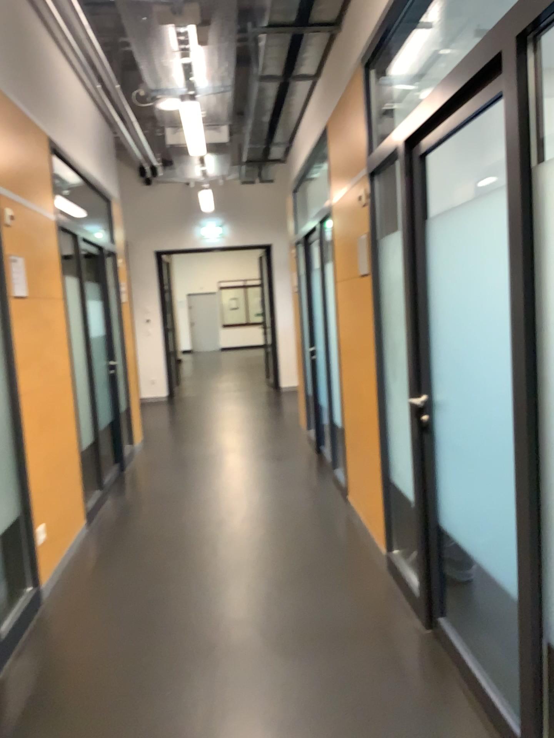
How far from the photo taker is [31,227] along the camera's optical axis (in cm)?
332

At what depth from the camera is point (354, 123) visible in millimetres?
3615

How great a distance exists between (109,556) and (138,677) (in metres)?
1.32

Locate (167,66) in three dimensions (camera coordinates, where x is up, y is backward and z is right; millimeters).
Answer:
(2241, -4621, -826)

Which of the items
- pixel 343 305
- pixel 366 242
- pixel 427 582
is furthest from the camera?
pixel 343 305

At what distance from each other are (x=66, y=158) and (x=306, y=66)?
1815 mm

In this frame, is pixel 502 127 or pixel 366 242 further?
pixel 366 242

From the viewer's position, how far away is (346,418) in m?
3.61

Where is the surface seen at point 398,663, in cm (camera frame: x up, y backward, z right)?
(-117, -244, 47)

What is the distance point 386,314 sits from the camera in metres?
3.03

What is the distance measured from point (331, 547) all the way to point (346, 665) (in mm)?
1179

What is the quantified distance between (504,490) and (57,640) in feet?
6.96

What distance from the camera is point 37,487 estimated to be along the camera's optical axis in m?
3.27

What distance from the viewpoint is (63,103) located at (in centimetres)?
437

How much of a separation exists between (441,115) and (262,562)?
2.47 meters

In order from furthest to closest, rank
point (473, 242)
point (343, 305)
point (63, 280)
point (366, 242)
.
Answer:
point (63, 280) > point (343, 305) > point (366, 242) > point (473, 242)

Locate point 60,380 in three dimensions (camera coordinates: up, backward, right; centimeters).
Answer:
(-9, -385, -135)

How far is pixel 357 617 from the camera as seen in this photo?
9.24 feet

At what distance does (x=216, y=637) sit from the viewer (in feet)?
8.92

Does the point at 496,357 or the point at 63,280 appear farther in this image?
the point at 63,280

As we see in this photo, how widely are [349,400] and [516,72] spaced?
222 cm

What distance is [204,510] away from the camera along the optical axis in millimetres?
4402

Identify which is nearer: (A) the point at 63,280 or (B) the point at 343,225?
(B) the point at 343,225
